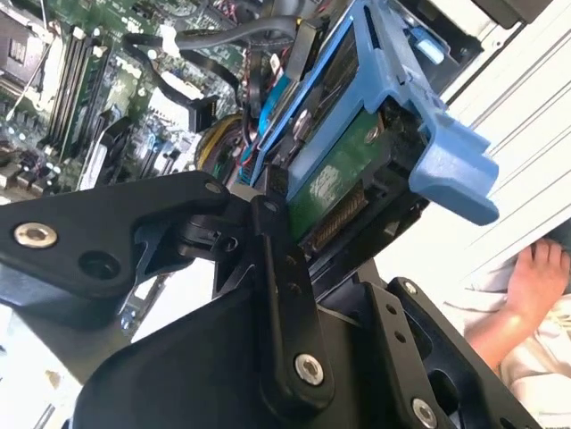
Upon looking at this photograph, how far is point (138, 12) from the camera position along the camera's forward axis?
1.042 feet

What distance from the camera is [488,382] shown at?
0.09 meters

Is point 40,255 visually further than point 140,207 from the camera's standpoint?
No

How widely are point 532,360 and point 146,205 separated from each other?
745 mm

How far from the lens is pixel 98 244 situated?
2.77 inches

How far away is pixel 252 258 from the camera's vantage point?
0.313ft

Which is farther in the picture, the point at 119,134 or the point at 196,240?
the point at 119,134

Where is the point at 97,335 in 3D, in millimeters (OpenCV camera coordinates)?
(-36, 23, 67)

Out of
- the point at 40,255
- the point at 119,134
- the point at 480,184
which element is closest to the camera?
the point at 40,255

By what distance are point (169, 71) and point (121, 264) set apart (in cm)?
32.2

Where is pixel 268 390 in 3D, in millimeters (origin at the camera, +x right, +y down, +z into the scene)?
(-3, 31, 62)

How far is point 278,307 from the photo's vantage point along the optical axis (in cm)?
7.5

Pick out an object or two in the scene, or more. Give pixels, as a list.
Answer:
- disk [343,171]

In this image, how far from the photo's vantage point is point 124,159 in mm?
407

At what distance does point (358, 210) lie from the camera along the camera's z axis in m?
0.10

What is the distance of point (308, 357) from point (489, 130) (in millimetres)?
390

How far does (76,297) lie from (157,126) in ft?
1.15

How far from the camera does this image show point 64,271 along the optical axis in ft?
0.20
